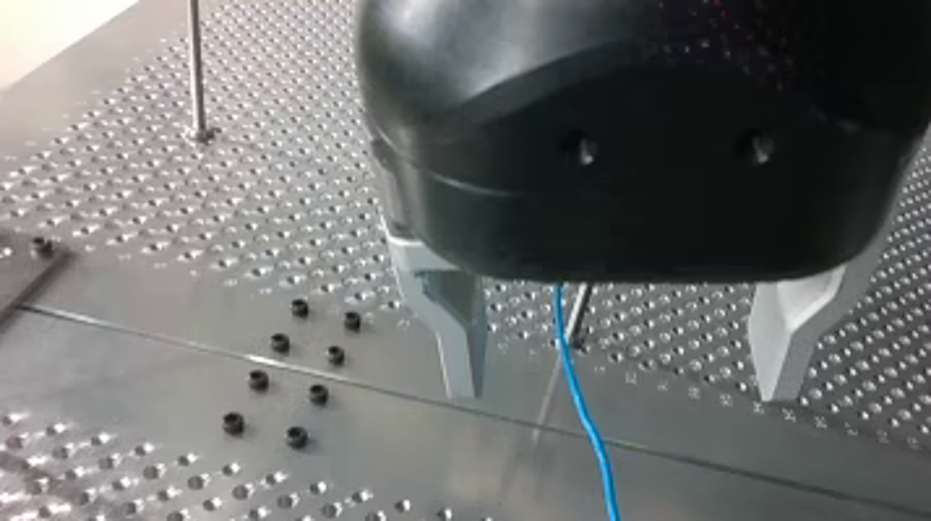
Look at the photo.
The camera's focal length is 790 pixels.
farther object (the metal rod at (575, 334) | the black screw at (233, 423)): The metal rod.
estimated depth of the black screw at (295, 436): 39.2 cm.
